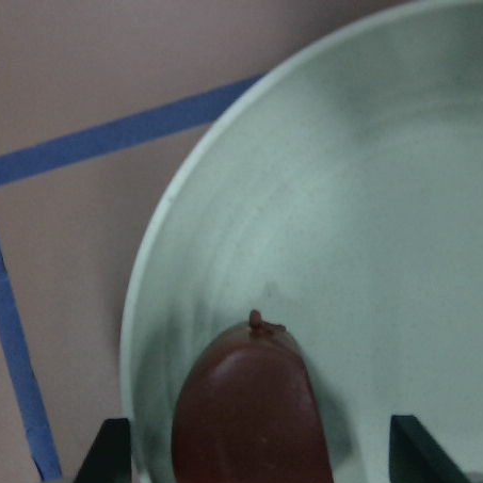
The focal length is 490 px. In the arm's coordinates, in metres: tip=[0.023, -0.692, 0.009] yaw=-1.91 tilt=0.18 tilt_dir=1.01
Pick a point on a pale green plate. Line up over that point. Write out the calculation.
Pale green plate: pixel (369, 199)
Spot straight below the gripper: (257, 434)
Offset right in the picture ≈ 0.035 m
Offset up in the picture ≈ 0.075 m
Picture right, in the arm's axes = (cos(yaw), sin(yaw)) = (cos(-1.91), sin(-1.91)) = (-0.333, -0.943)
Picture up, in the arm's axes = (-sin(yaw), cos(yaw)) = (0.943, -0.333)
Move = offset right × picture right + offset up × picture up = 0.035 × (-0.333, -0.943) + 0.075 × (0.943, -0.333) = (0.059, -0.058) m
Goal = tip + move = (0.023, -0.692) + (0.059, -0.058) = (0.082, -0.750) m
Length of the move = √(0.059² + (-0.058)²) = 0.083 m
Already lined up (within 0.02 m)? 0.083 ≥ 0.02, so no
